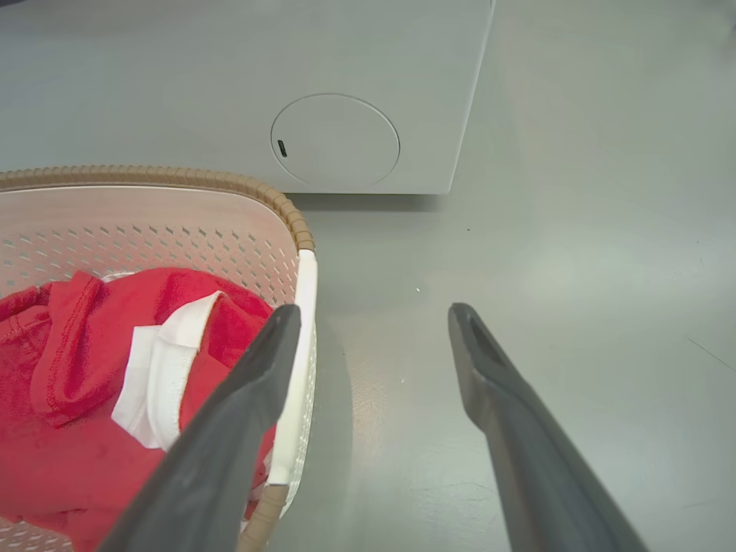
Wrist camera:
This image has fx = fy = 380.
Estimate how far from the lens the point at (4, 354) is.
roughly 25.7 cm
What's the camera depth reading for the point at (28, 405)?
roughly 25.0 cm
Relative to the camera, is the point at (0, 322) nearer than the point at (136, 389)? Write 1 for yes and 0 for no.
0
Does the point at (57, 363) fall at a range of less than 49 cm from the camera? Write 1 for yes and 0 for no.
1
What's the distance to the point at (109, 328) from the camera position?
roughly 27.0 cm
Give me the direct distance from the point at (57, 363) to the point at (28, 405).
roughly 3.6 cm
what is distance of the point at (191, 325) to the camera
roughly 24.5 cm
